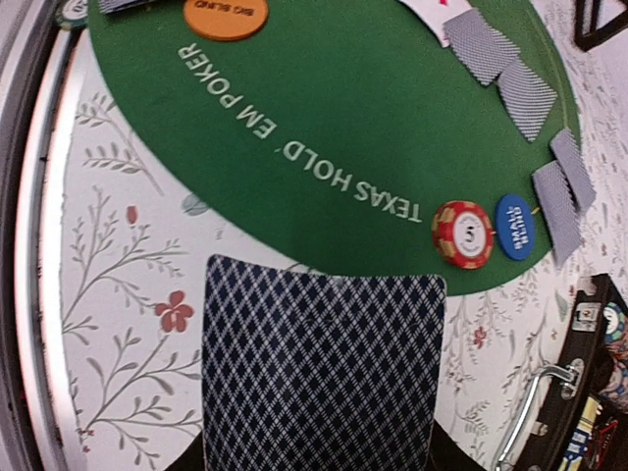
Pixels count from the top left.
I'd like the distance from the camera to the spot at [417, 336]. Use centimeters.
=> 6.3cm.
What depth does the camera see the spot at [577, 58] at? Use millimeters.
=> 333mm.
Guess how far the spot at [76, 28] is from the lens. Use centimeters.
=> 13.6cm.
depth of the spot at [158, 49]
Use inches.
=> 5.8in.
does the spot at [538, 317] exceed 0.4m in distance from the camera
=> No.
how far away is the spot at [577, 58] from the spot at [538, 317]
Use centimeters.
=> 39.3cm.
